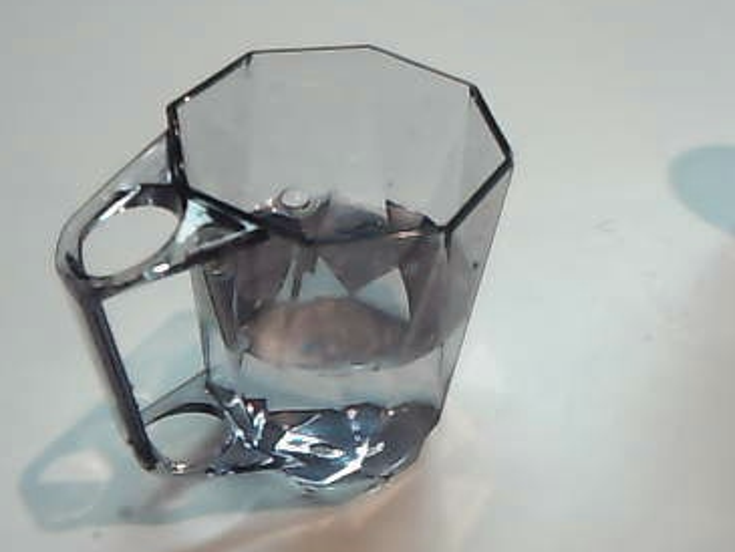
Work out how far the mug near (327, 262) is from the camera's viewpoint.
19.2 cm, roughly.
Roughly how much farther back than point (353, 264) is point (663, 61)?
Approximately 25.8 cm.
Depth check: is point (321, 309) in front of point (502, 343) from the camera's point of view?
Yes.
Camera-to-point (637, 339) range?
About 31.3 cm from the camera.
Is point (609, 418) nearer the camera than point (174, 164) is?
No.
